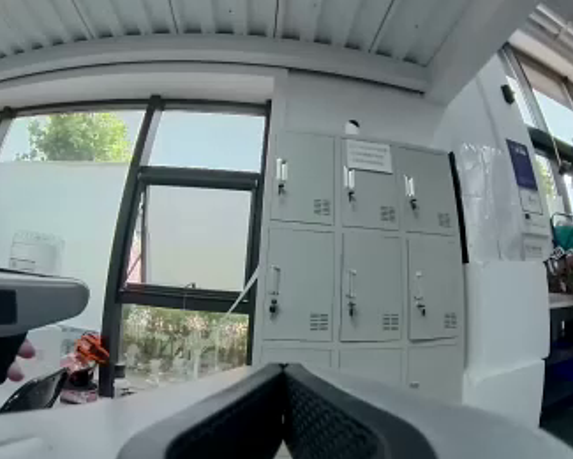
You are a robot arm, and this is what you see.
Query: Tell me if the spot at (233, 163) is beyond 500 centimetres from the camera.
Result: No.
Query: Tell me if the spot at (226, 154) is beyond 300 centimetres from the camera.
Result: No.
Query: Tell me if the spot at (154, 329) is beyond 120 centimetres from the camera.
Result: Yes.
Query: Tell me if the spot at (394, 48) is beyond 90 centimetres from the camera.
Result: Yes.
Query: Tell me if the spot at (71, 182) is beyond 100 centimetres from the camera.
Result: Yes.
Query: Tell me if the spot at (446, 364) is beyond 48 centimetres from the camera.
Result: Yes.
